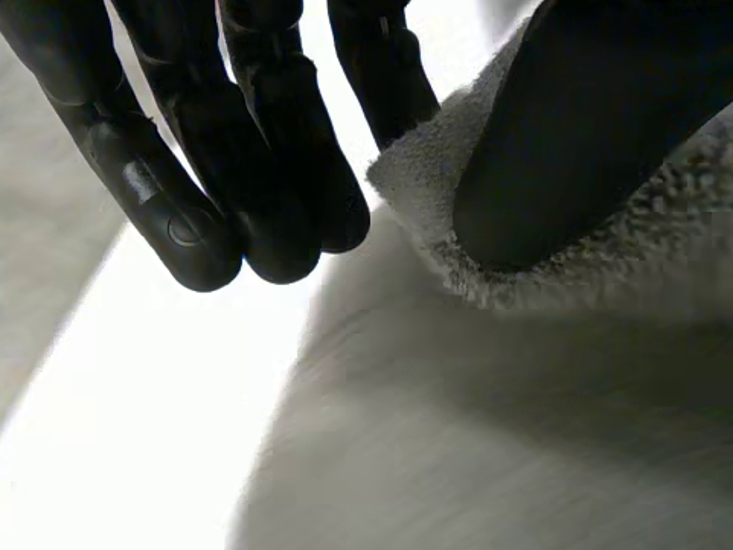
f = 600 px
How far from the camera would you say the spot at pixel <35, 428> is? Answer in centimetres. approx. 49.3 centimetres
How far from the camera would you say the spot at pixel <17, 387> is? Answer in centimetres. approx. 57.2 centimetres
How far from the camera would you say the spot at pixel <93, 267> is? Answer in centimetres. approx. 60.7 centimetres
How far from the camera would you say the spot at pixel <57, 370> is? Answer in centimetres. approx. 53.3 centimetres
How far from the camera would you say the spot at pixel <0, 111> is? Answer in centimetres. approx. 54.9 centimetres
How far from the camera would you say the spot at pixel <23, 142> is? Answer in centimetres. approx. 56.2 centimetres
